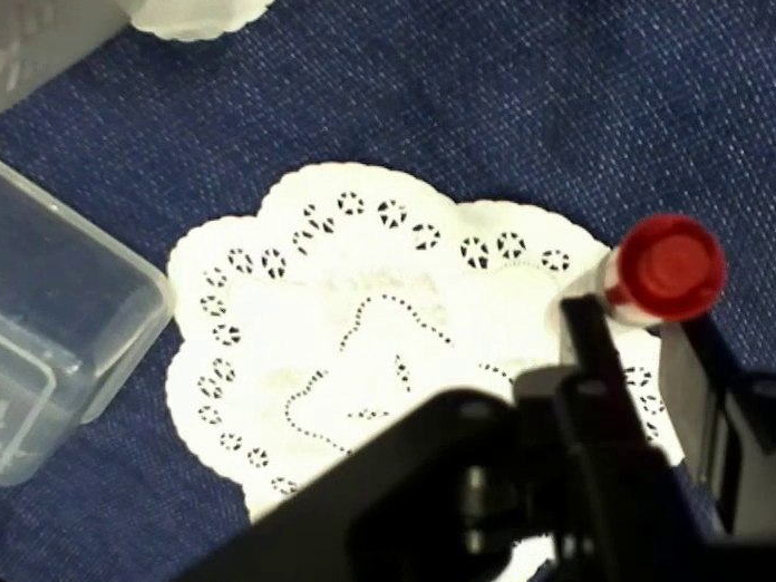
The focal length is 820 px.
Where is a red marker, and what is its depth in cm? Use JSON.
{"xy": [660, 274], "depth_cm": 14.4}
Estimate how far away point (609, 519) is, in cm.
9.0
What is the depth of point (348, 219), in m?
0.326
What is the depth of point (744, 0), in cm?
25.1
